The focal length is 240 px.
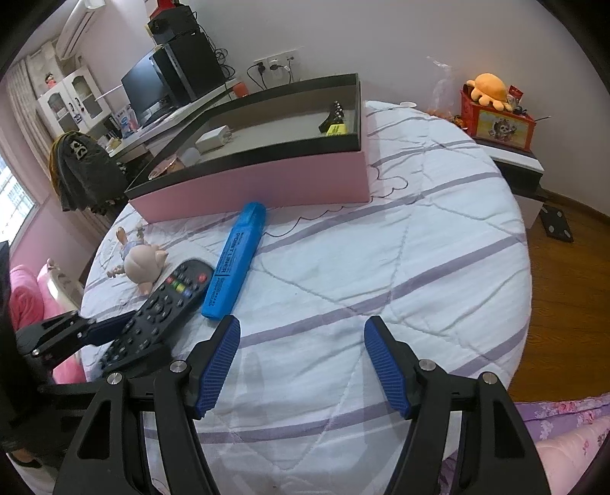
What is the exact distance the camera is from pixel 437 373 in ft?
0.218

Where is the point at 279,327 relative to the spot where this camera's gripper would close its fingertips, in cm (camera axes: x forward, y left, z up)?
(0.5, 1.4, -0.3)

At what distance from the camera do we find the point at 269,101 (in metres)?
0.317

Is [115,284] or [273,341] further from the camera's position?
[115,284]

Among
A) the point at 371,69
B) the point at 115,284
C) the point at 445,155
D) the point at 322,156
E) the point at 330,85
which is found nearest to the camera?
the point at 322,156

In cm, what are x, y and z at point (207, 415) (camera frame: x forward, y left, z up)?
(10.9, 5.5, -9.2)

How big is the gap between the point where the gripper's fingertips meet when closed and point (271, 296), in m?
0.031

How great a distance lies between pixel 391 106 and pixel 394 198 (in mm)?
221

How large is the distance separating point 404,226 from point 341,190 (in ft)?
0.182

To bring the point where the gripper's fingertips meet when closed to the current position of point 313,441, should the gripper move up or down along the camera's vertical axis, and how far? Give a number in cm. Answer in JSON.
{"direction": "down", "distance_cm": 5.2}

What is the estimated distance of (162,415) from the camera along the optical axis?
0.049m

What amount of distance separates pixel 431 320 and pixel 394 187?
0.372 feet

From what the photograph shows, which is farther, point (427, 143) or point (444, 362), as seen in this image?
point (427, 143)

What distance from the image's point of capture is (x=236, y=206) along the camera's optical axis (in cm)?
21.3

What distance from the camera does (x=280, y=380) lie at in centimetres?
11.4

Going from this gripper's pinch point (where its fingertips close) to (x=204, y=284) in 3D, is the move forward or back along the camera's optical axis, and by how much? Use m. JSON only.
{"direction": "forward", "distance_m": 0.032}

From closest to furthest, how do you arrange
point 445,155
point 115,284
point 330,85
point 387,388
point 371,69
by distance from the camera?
point 387,388 → point 445,155 → point 115,284 → point 330,85 → point 371,69

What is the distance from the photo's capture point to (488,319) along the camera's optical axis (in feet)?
0.322

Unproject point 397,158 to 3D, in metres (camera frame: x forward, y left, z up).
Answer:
(0.197, -0.093, 0.098)

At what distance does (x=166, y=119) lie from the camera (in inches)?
31.95

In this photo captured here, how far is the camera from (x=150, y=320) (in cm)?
14.6

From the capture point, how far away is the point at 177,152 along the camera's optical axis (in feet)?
0.989

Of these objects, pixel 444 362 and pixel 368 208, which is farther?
pixel 368 208

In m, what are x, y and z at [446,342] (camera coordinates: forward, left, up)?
(0.101, -0.076, -0.043)

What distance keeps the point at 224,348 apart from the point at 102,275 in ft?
0.923

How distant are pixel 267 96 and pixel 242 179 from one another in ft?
0.778

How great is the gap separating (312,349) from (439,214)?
129mm
